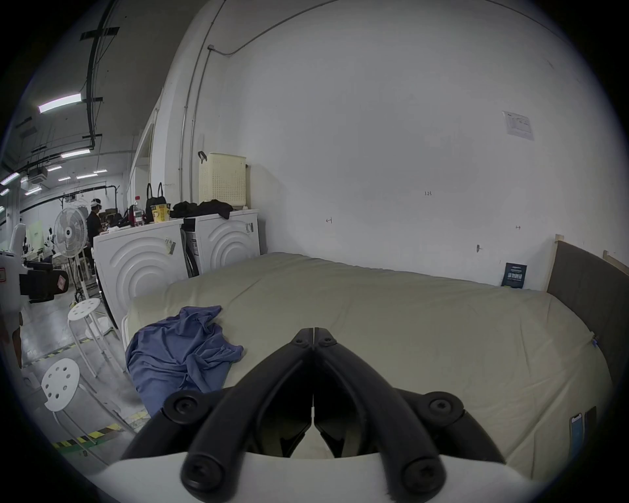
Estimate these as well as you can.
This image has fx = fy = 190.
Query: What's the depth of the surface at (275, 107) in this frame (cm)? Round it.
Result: I'd say 129 cm.
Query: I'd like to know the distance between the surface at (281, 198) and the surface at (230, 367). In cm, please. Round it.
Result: Approximately 131 cm.
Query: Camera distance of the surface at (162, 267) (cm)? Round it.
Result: Roughly 83 cm.
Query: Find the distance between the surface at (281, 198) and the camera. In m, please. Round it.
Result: Looks like 1.46 m.
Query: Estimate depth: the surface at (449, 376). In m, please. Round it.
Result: Approximately 0.30 m.
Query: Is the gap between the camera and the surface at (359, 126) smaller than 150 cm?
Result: yep
